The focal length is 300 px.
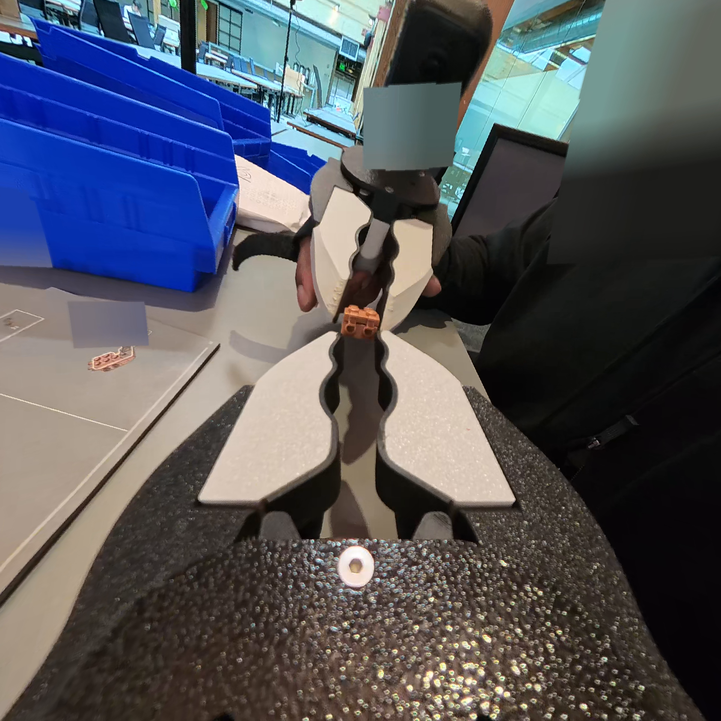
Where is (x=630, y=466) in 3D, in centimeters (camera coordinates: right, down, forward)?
(16.9, 6.7, 19.0)

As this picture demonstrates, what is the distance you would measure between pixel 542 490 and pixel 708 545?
0.170 m

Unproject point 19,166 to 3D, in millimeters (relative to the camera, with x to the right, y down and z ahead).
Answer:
(-217, -123, 192)

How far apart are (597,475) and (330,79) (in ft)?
22.091

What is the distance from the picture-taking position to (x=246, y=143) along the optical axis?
1.825 ft

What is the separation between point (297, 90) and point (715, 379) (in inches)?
250.69

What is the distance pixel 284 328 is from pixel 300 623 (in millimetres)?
261

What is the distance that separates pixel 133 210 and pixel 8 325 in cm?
10.9

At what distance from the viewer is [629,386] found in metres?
0.206

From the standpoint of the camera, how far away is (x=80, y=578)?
0.399 feet

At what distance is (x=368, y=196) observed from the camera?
7.72 inches

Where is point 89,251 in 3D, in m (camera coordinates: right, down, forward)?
(-0.215, -0.086, 0.239)

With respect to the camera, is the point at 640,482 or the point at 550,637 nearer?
the point at 550,637

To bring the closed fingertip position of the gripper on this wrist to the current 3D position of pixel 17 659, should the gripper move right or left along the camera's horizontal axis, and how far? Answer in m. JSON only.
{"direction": "left", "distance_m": 0.116}

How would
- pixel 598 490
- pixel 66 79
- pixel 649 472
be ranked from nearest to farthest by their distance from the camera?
1. pixel 649 472
2. pixel 598 490
3. pixel 66 79

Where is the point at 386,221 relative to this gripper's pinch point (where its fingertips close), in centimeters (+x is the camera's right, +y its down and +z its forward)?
(1.9, -8.6, 6.8)

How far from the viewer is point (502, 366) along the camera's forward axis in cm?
31.7

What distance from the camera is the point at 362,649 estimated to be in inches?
1.60

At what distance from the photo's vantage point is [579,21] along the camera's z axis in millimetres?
3153

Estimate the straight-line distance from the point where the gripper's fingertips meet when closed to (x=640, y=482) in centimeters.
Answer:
19.1

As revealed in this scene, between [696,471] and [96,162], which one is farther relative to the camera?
[96,162]

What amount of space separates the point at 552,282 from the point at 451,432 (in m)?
0.297

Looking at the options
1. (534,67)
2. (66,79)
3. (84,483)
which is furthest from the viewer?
(534,67)

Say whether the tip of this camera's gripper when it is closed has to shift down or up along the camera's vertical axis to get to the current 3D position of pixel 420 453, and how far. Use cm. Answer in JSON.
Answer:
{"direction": "down", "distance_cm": 3.3}

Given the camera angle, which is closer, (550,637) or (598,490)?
(550,637)

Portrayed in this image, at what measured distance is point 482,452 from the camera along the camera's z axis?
0.073m

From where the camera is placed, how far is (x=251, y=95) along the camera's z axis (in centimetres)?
476.4
